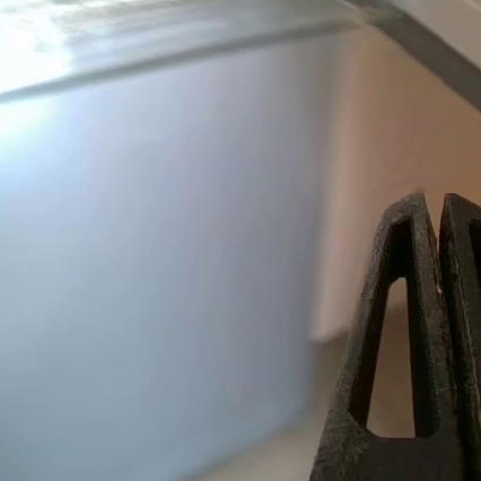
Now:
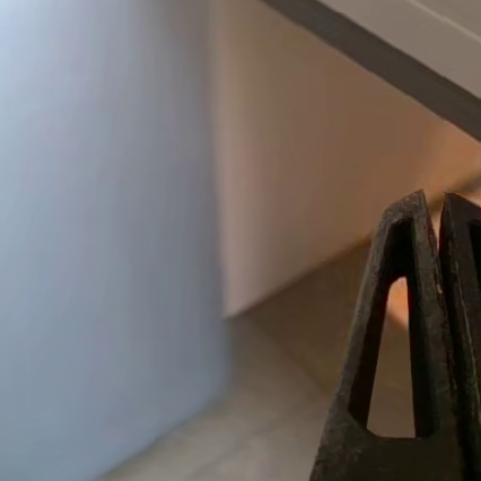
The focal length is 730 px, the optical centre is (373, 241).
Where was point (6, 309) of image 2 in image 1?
[103, 319]
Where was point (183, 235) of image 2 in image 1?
[282, 263]
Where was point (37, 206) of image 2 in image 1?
[148, 223]
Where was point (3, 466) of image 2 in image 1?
[78, 468]
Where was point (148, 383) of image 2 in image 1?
[226, 403]
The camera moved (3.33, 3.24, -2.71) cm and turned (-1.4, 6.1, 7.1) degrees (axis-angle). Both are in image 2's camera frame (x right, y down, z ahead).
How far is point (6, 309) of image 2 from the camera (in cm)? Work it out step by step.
In image 1: (103, 319)
Lens distortion: small
Without the rotation = (103, 319) rotated by (1.4, -6.1, -7.1) degrees = (23, 343)
Disparity in y = 343 − 309 = 34 px
Pixels from centre = 343 − 241 = 102 px
Depth = (focal length × move down − pixels from centre × move ahead) ÷ disparity = (730 × 3.24 − 102 × (-2.71)) ÷ 34 = (2365.2 − (-276.42)) ÷ 34 = 2641.62 ÷ 34 = 77.7 cm
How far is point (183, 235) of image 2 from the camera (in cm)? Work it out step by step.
In image 1: (282, 263)
Lens distortion: small
Without the rotation = (282, 263) rotated by (1.4, -6.1, -7.1) degrees = (204, 262)
Disparity in y = 262 − 235 = 27 px
Pixels from centre = 262 − 241 = 21 px
Depth = (focal length × move down − pixels from centre × move ahead) ÷ disparity = (730 × 3.24 − 21 × (-2.71)) ÷ 27 = (2365.2 − (-56.91)) ÷ 27 = 2422.11 ÷ 27 = 89.7 cm
